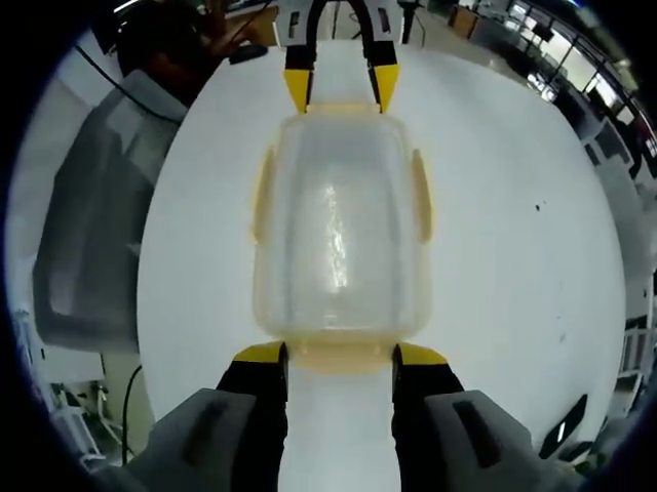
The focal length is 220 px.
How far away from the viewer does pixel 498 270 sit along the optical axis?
20.1 cm

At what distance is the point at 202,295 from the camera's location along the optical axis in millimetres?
195

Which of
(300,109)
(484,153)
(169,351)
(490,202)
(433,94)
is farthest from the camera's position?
(433,94)

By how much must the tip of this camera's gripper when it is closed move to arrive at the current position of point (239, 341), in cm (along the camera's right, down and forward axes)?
(-10.6, 3.5, 5.6)

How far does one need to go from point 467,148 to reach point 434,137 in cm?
5.4

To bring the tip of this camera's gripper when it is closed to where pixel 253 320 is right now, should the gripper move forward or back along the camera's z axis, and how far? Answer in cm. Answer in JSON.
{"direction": "forward", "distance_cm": 6.2}

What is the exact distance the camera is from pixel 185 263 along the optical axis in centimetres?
20.4

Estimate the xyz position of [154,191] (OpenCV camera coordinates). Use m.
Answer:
(-0.276, -0.088, 0.235)

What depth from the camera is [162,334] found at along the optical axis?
181mm

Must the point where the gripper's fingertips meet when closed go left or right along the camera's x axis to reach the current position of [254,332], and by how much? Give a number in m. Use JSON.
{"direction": "left", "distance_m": 0.090}

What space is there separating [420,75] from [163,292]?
0.552 meters

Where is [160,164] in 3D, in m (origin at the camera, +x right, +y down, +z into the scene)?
(-0.292, -0.141, 0.252)

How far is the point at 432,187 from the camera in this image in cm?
22.8

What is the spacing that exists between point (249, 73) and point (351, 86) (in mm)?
223

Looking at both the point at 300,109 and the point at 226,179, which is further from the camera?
the point at 226,179

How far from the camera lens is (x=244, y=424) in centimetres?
4.2

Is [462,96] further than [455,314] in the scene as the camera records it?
Yes

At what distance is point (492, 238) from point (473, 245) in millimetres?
33

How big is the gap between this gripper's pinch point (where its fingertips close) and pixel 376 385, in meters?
0.090

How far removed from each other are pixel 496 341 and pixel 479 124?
0.336m

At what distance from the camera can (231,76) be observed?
0.309 metres

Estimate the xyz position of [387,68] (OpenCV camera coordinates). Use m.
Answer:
(0.040, -0.142, 0.123)

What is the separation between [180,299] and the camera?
19.3cm

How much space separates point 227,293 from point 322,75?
1.227ft

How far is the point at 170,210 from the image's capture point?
22.2 centimetres

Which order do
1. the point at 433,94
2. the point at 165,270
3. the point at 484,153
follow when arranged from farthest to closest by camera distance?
the point at 433,94, the point at 484,153, the point at 165,270

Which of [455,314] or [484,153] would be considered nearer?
[455,314]
